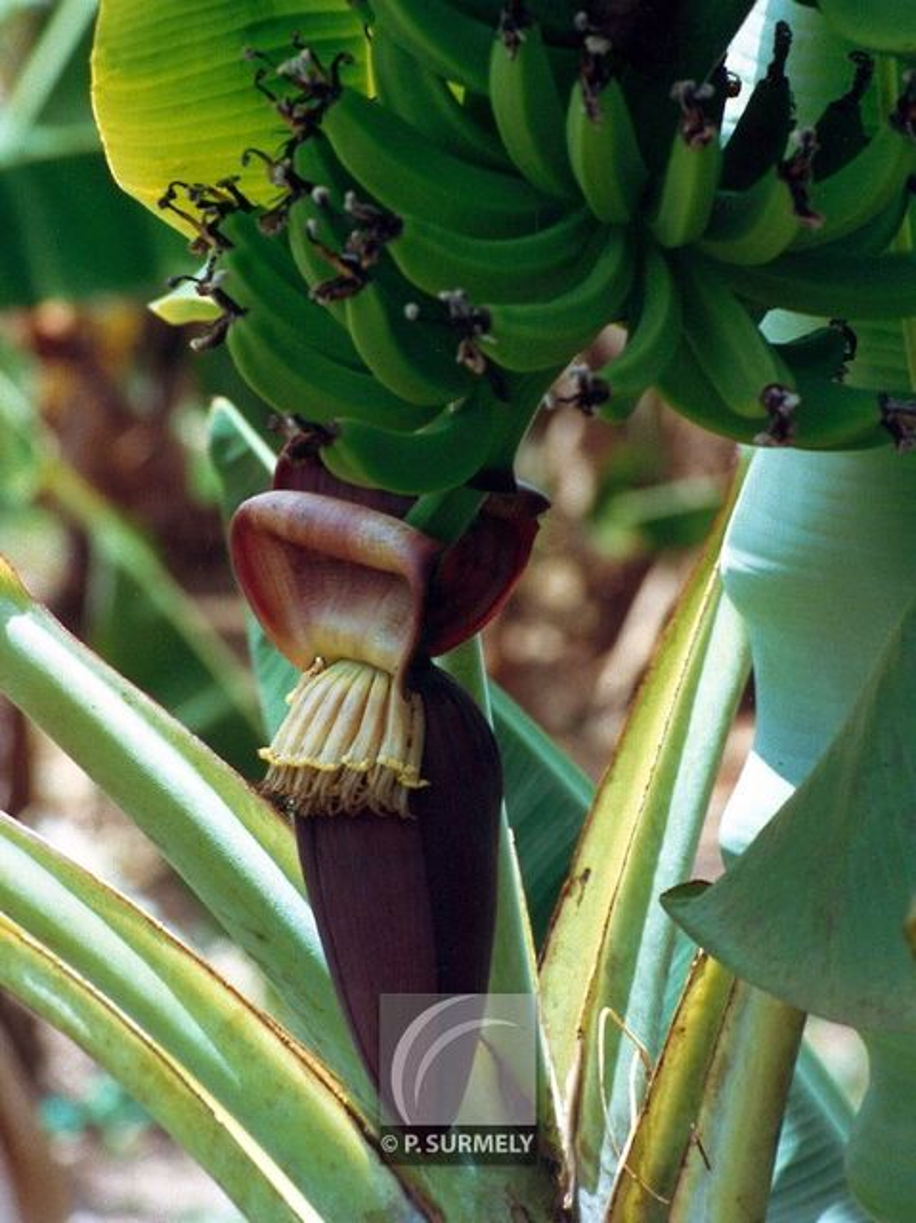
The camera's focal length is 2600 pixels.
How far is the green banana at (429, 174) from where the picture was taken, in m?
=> In this image, the depth of the green banana at (429, 174) is roughly 1.246m.
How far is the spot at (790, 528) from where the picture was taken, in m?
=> In this image, the depth of the spot at (790, 528) is roughly 1.438m.
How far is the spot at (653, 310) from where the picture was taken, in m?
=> In this image, the depth of the spot at (653, 310) is roughly 1.233m.
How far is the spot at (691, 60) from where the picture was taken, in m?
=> In this image, the depth of the spot at (691, 60) is roughly 1.265m.
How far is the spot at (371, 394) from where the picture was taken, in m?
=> In this image, the depth of the spot at (371, 394) is roughly 1.279m.
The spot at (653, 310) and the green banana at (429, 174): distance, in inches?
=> A string stretched from the spot at (653, 310) to the green banana at (429, 174) would measure 5.0in.
